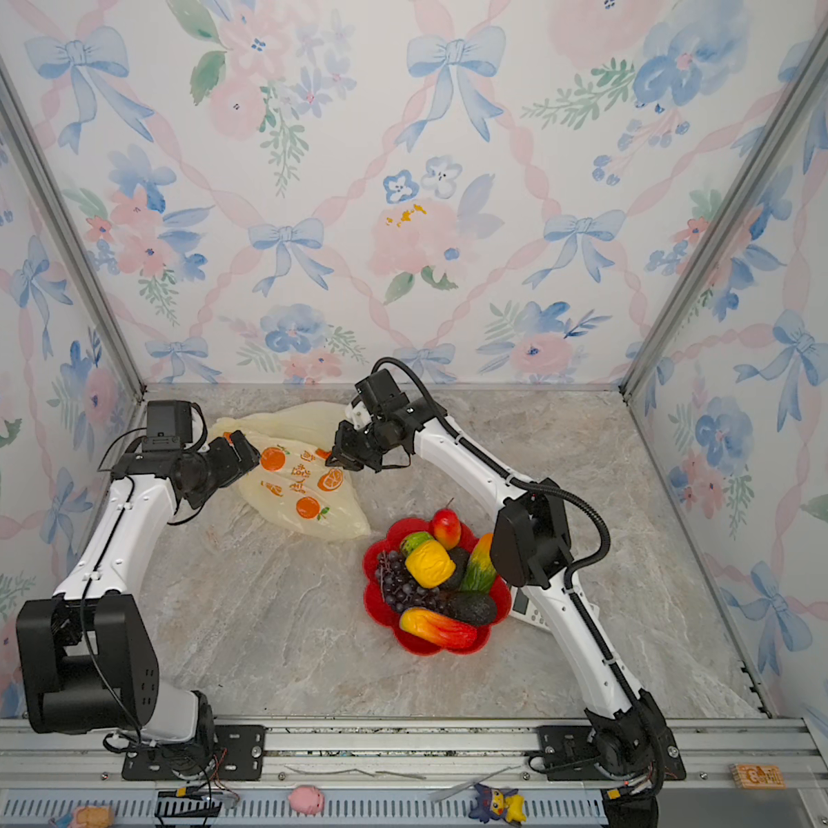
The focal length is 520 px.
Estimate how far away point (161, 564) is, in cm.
95.1
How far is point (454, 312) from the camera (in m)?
1.14
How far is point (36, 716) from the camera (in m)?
0.43
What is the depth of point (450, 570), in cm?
84.6
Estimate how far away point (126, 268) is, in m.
1.04
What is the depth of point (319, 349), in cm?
120.4
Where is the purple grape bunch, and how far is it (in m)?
(398, 586), 0.883 m
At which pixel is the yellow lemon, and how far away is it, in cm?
(430, 565), 83.3 cm
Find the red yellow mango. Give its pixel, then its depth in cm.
(430, 625), 81.0 cm
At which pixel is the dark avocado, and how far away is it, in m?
(475, 606), 0.829 m
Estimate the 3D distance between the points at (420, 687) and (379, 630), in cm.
10.8
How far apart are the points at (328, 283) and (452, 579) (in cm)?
64.1
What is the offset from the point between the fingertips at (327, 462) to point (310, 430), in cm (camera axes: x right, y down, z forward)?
-3.7, -6.4, 6.2
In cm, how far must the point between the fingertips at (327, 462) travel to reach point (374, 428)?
16.2
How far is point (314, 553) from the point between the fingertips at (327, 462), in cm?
17.4
